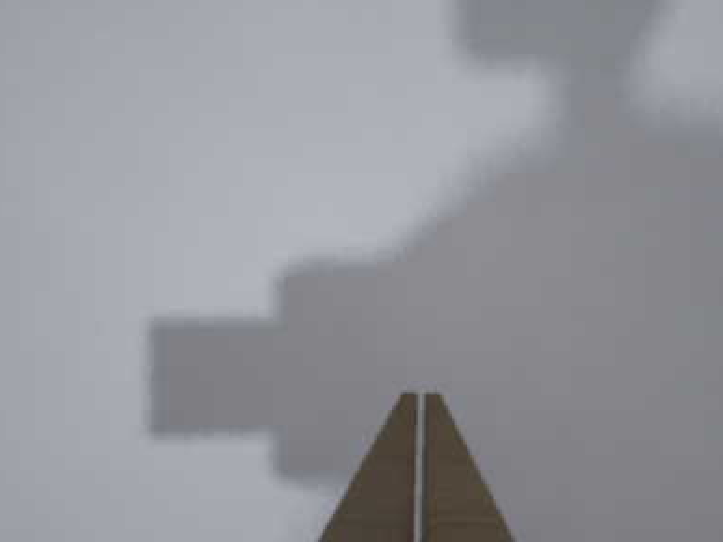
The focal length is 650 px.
Operator: Vertical misalignment, gripper frame, to the spot at pixel (644, 297): how much and which way (cm)? Positive means down.
Robot: -1.6
Operator: Estimate the sideways and vertical offset of the spot at pixel (279, 251) from the gripper's line of sight. Use cm. Use signs: + is right and down.
Robot: (-2.9, -2.8)
Operator: How far should the hand move laterally to line up with the spot at pixel (644, 297) (cm)? Use signs: + is right.
Robot: +4.9
Operator: Forward gap along the gripper's axis between gripper tips and the spot at pixel (279, 251) (cm)?
Robot: 1.5
